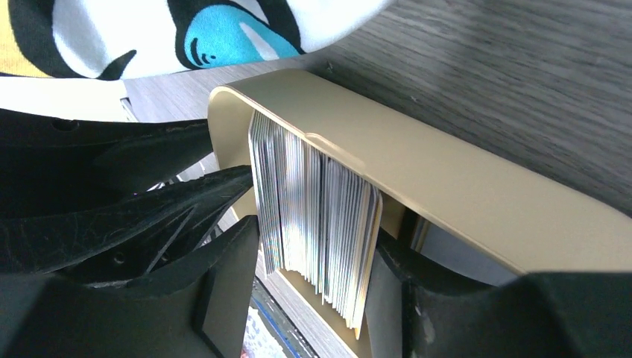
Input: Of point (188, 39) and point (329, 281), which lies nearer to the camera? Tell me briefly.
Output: Point (188, 39), by the look of it.
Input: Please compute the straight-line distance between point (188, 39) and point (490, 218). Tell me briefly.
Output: roughly 3.2 in
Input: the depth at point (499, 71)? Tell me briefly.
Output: Roughly 3.5 in.
